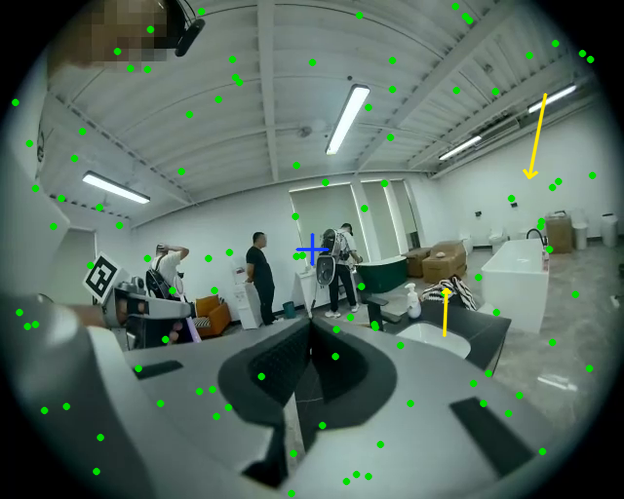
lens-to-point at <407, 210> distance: 3.7 m
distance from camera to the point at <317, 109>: 1.5 m
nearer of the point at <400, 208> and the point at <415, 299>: the point at <415, 299>
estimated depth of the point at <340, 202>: 3.3 m
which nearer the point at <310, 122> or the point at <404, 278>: the point at <310, 122>
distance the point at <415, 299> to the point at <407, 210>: 4.0 m
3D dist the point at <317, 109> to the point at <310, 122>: 0.3 m
